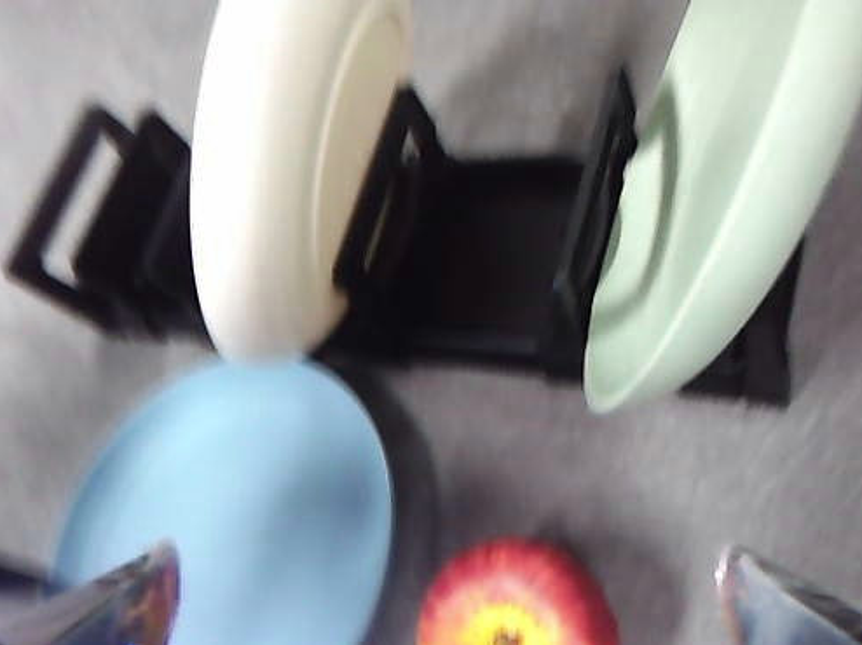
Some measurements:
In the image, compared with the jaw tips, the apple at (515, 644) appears lower.
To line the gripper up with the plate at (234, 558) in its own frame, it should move 108 millimetres left and 133 millimetres down.
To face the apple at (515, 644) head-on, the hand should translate 20 millimetres right and 92 millimetres down.
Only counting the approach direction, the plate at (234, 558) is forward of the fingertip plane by 220 millimetres.
